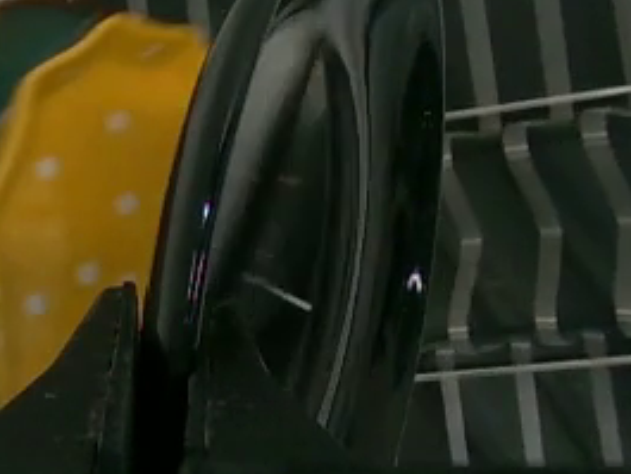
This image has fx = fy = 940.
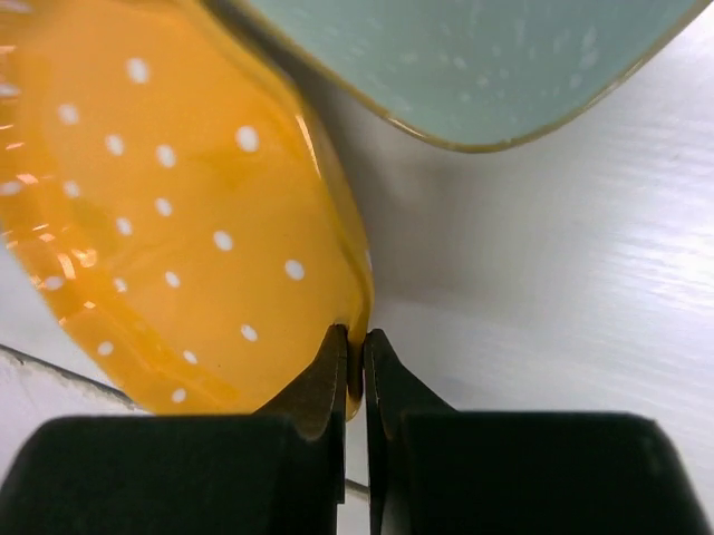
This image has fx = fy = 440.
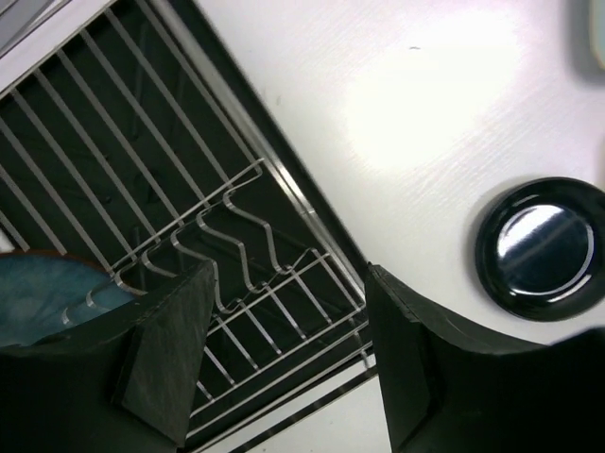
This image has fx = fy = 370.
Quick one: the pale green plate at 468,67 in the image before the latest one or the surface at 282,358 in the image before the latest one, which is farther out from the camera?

the surface at 282,358 in the image before the latest one

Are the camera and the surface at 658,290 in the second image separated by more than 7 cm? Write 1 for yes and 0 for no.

1

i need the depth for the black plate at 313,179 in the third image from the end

18.9 cm

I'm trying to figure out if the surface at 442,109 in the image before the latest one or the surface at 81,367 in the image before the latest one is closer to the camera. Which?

the surface at 442,109 in the image before the latest one

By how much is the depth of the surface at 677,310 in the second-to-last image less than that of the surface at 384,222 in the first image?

9.6 cm

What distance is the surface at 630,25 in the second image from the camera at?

8.9 cm

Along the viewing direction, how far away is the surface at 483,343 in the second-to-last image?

15.3 cm

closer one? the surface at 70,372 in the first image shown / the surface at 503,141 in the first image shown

the surface at 70,372 in the first image shown

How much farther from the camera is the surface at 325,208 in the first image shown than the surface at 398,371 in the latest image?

9.7 cm

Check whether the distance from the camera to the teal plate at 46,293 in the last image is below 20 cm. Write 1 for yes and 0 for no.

0

